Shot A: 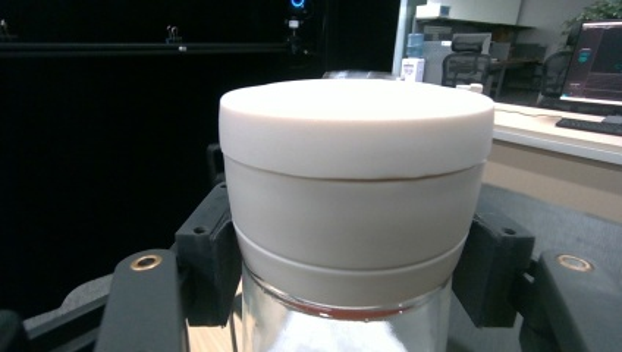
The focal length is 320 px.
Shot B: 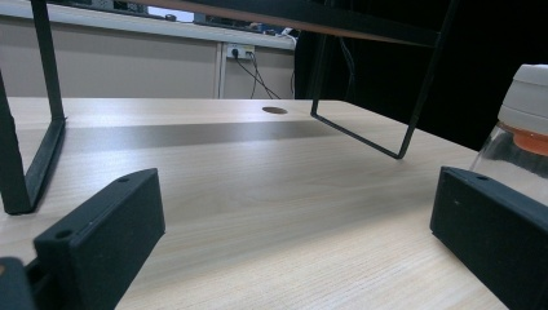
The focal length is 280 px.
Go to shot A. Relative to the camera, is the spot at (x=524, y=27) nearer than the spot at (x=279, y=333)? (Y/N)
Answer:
N
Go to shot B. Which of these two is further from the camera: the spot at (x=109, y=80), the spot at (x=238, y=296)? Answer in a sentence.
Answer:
That's the spot at (x=109, y=80).
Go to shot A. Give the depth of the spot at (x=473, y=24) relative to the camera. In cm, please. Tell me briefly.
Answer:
524.6 cm, roughly.
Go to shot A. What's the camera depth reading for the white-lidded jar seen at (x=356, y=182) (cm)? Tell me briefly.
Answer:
Estimated at 5.8 cm.
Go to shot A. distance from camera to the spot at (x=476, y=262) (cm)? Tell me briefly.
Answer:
8.2 cm from the camera.
